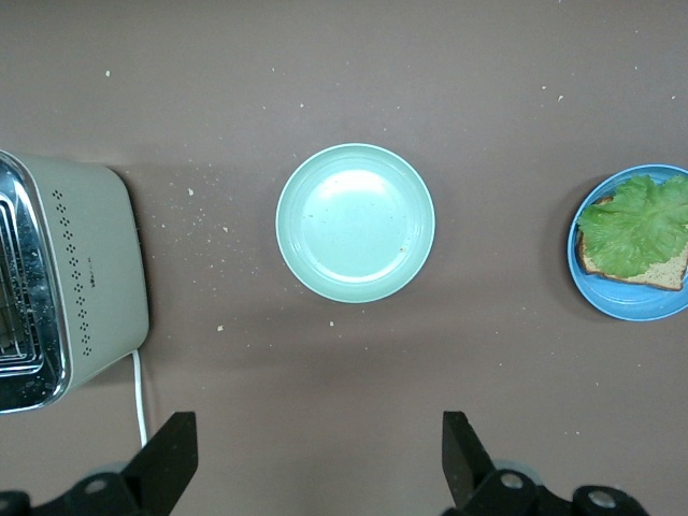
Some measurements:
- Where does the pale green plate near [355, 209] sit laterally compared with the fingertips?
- 2 cm right.
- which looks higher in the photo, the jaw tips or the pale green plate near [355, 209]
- The pale green plate near [355, 209].
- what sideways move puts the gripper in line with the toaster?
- 25 cm left.
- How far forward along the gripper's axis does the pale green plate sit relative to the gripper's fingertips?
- 37 cm.
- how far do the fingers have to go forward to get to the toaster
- 23 cm.
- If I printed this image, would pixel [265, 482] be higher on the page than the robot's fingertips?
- No.
